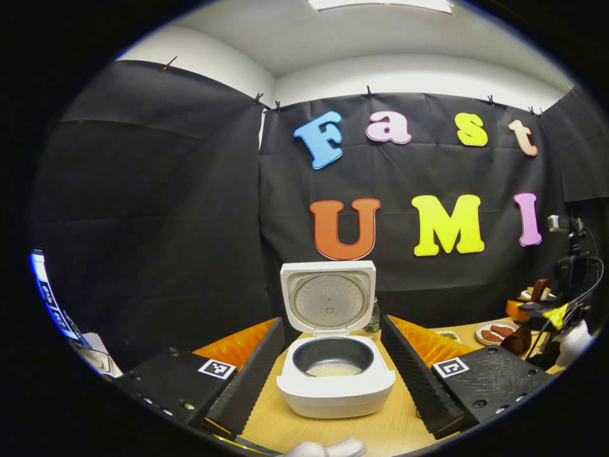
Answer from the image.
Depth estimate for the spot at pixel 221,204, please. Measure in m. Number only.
0.807
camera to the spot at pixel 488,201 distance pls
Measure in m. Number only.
0.609
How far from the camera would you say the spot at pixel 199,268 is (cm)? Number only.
69.8
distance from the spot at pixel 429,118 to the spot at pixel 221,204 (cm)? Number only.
107.5
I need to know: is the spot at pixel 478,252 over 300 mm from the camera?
yes
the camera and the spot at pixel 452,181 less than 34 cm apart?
no
